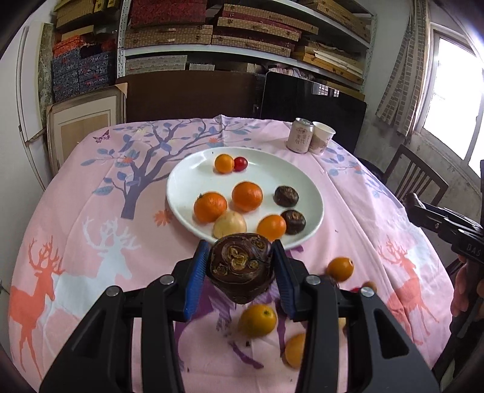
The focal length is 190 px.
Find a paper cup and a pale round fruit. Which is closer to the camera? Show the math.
Paper cup: pixel (322, 138), depth: about 47.5 cm
Pale round fruit: pixel (230, 224), depth: about 22.1 cm
Depths: 22.1 < 47.5
Closer to the camera: pale round fruit
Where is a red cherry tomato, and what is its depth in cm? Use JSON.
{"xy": [240, 163], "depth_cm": 36.3}
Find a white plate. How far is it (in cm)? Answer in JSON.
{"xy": [188, 181], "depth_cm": 31.0}
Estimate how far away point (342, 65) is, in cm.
101.6
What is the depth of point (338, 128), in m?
1.28
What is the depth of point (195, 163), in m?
0.34
